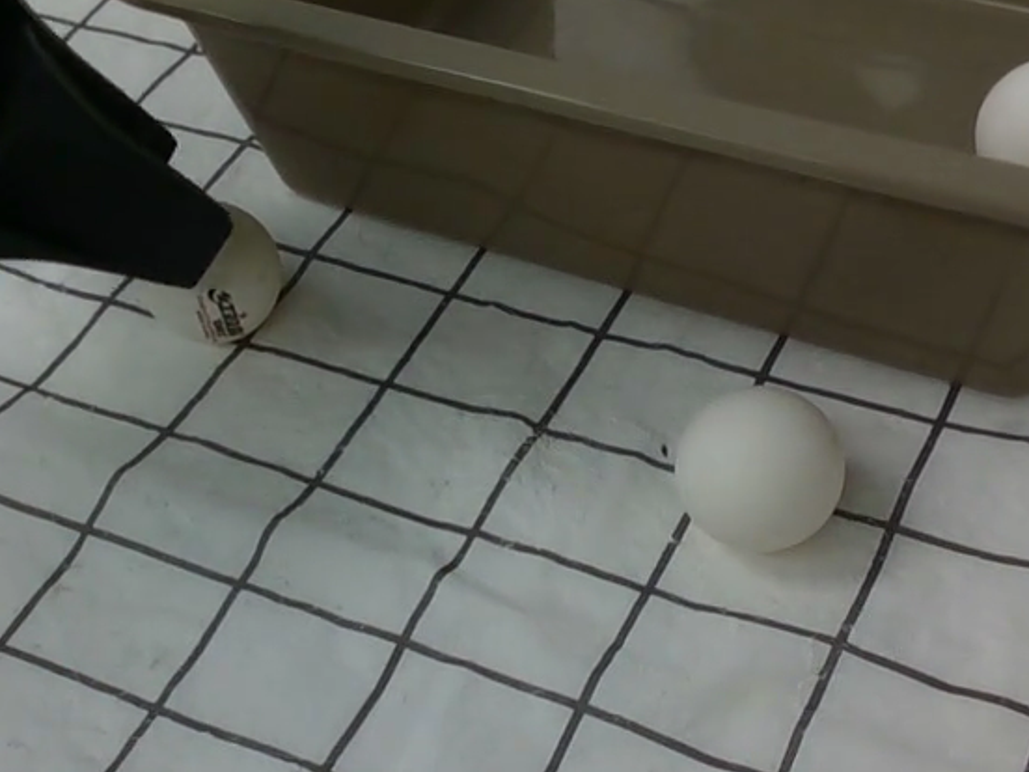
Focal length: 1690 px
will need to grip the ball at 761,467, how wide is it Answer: Looks like 40 millimeters.
